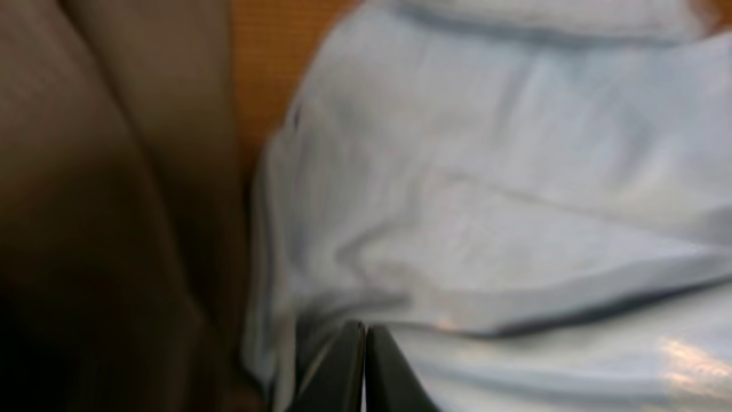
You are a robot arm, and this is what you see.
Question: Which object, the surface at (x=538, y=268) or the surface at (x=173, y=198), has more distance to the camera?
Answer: the surface at (x=538, y=268)

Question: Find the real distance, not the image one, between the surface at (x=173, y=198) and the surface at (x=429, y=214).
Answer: 3.8 inches

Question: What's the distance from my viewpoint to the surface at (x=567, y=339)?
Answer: 6.2 inches

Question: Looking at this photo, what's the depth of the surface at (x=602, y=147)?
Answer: 6.4 inches

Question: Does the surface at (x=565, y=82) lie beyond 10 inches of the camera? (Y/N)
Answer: N

